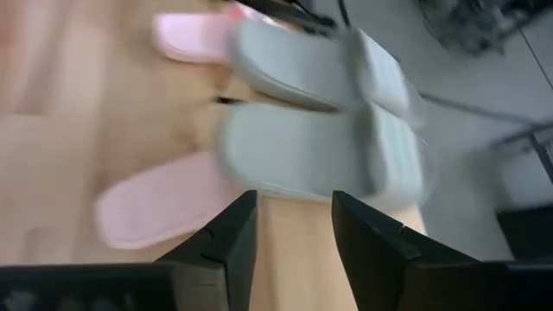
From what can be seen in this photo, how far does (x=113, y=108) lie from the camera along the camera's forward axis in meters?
0.369

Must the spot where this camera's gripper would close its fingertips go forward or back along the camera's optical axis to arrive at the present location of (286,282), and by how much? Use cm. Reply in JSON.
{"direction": "forward", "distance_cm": 12.0}

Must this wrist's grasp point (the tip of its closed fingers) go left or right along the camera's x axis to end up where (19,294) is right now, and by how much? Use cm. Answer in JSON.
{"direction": "left", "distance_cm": 4.3}

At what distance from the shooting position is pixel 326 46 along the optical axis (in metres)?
0.330

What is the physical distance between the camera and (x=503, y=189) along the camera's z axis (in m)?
2.305

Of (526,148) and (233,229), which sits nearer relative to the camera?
(233,229)

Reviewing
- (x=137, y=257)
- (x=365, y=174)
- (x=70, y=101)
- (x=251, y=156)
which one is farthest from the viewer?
(x=70, y=101)

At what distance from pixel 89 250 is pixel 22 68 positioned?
23.7 centimetres

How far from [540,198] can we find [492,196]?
694 millimetres

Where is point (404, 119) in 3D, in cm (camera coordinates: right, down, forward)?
(14.7, -3.8, 31.8)

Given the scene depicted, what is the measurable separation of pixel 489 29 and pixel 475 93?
70.2 cm

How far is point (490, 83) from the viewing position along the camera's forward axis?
296.2 cm

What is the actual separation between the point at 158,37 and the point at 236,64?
0.216m

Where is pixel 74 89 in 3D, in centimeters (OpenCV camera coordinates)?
(-25.6, -8.2, 35.6)

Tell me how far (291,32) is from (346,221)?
272 mm

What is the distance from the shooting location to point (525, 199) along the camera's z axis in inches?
93.53

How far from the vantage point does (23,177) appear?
29.9cm

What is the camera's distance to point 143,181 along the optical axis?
1.028 feet

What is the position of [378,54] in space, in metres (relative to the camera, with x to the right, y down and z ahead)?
(0.113, -0.107, 0.304)

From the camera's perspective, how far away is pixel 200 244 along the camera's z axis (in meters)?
0.064

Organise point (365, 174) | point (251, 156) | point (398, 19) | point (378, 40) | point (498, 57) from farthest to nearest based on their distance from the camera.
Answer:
1. point (498, 57)
2. point (398, 19)
3. point (378, 40)
4. point (365, 174)
5. point (251, 156)

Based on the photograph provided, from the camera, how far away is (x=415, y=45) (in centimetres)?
260.7

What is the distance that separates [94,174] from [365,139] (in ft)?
1.011

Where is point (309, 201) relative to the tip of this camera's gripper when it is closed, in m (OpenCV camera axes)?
(0.022, 0.027, 0.159)

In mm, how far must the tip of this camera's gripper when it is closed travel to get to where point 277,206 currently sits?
146

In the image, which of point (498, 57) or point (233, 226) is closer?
point (233, 226)

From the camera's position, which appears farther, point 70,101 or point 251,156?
point 70,101
